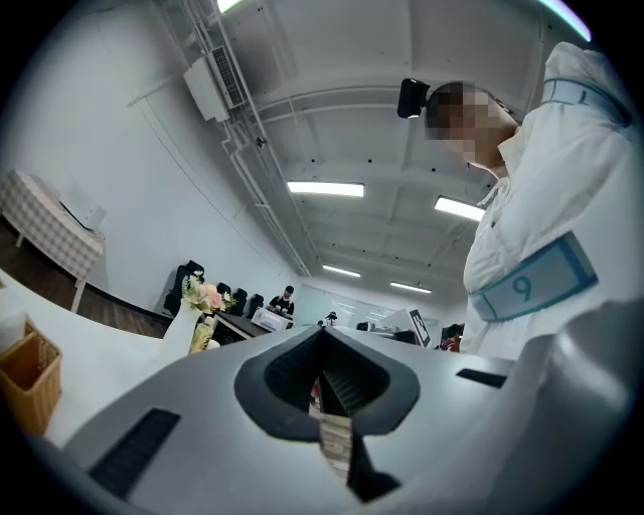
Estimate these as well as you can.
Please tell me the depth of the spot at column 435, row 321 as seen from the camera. 4217 mm
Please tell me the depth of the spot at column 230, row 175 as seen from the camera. 2509 mm
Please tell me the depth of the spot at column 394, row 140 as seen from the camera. 1850 mm
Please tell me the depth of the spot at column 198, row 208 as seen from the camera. 2070 mm
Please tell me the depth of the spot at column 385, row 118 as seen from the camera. 1615 mm
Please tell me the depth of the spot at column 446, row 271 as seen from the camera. 4028 mm
